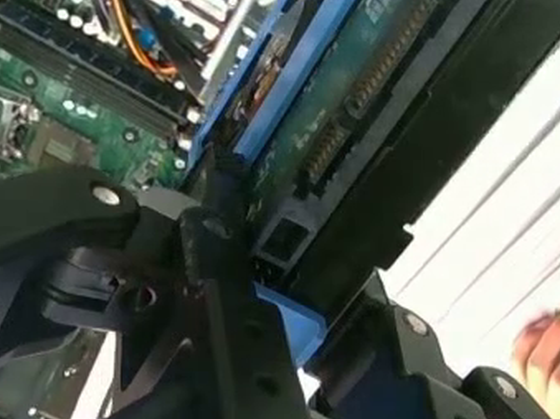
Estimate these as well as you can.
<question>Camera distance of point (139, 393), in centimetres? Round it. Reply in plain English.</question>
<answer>Relative to the camera, point (139, 393) sits at a depth of 10 centimetres.</answer>
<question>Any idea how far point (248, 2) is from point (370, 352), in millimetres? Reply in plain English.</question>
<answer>The segment joining point (248, 2) and point (370, 352) has a length of 185 millimetres.</answer>
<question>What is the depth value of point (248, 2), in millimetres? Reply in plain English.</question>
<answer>Point (248, 2) is at a depth of 270 millimetres.</answer>
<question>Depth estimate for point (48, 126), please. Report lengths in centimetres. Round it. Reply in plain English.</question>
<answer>Point (48, 126) lies at roughly 44 centimetres from the camera.</answer>
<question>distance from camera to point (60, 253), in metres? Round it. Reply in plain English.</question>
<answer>The distance between the lens and point (60, 253) is 0.10 metres.</answer>
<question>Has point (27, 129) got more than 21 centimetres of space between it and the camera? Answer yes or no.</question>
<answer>yes</answer>
